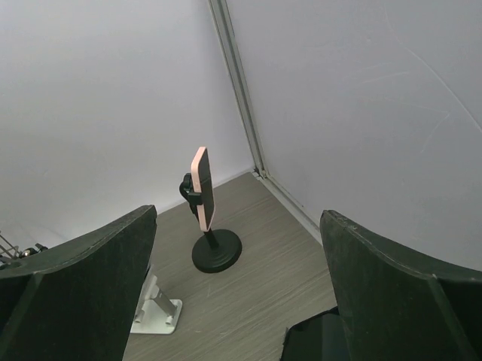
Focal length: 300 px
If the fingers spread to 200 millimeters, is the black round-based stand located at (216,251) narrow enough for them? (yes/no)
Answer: Yes.
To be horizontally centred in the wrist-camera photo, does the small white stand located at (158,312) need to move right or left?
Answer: Right.
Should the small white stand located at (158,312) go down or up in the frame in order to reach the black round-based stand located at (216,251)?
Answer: Up.
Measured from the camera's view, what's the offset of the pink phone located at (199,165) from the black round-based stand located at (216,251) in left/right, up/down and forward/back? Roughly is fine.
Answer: Left by 15 millimeters, up by 176 millimeters, back by 142 millimeters.
